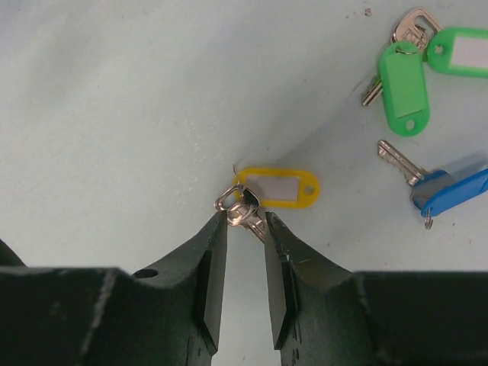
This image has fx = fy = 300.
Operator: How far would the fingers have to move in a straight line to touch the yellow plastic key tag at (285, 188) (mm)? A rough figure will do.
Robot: 34 millimeters
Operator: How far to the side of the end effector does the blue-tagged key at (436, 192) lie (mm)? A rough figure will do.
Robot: right 101 millimeters
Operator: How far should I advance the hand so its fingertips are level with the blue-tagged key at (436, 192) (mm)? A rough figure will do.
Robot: 14 millimeters
